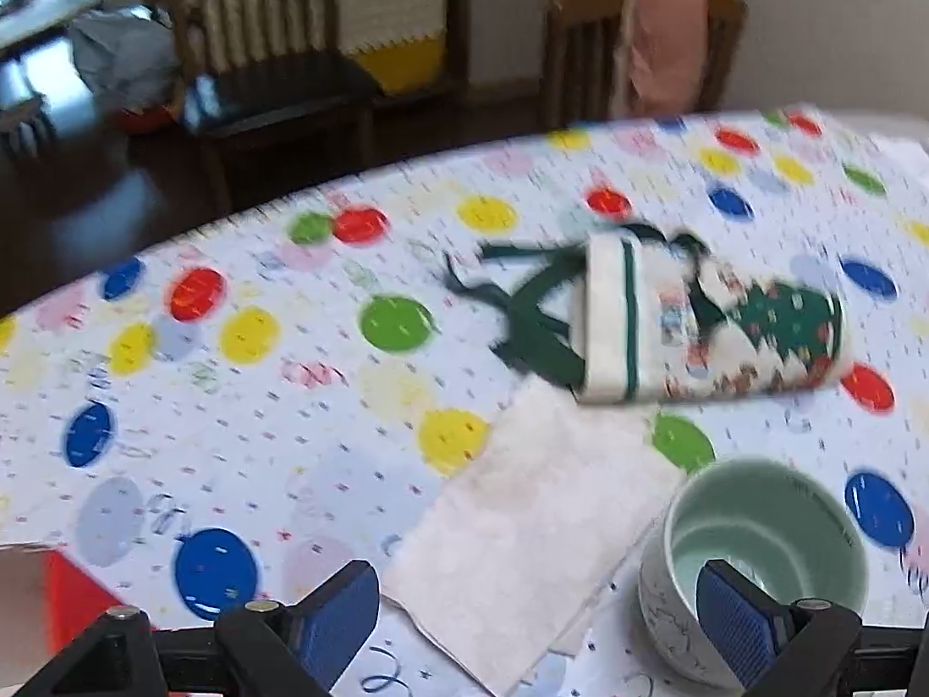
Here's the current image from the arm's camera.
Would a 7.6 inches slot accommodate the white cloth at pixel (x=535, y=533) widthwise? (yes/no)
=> yes
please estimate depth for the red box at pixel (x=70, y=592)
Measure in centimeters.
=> The distance between the lens and the red box at pixel (x=70, y=592) is 15.9 centimeters.
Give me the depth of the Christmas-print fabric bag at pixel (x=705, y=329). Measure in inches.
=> Looking through the camera, the Christmas-print fabric bag at pixel (x=705, y=329) is about 13.1 inches away.
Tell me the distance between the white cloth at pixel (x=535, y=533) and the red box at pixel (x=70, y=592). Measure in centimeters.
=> The 3D distance between the white cloth at pixel (x=535, y=533) and the red box at pixel (x=70, y=592) comes to 20.1 centimeters.
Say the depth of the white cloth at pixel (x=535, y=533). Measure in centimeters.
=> In this image, the depth of the white cloth at pixel (x=535, y=533) is roughly 29.3 centimeters.
